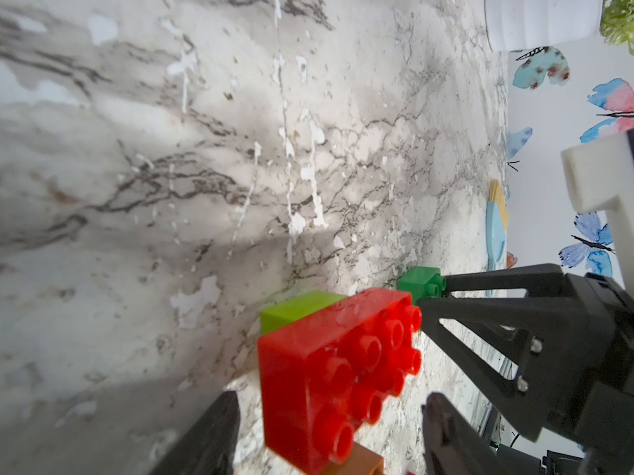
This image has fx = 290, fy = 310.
Tell me which way, left or right, the TCP should go for the lime green brick at (x=291, y=310). Reply in plain English. The lime green brick at (x=291, y=310)? left.
What is the depth gap between the gripper fingertips and the lime green brick at (x=291, y=310), along the approach direction only? Reply in plain English. That'd be 0.018 m.
Relative to the claw's center line in the wrist camera, how far up or down is the lime green brick at (x=291, y=310)? Reply in plain English. Target offset 0.021 m up.
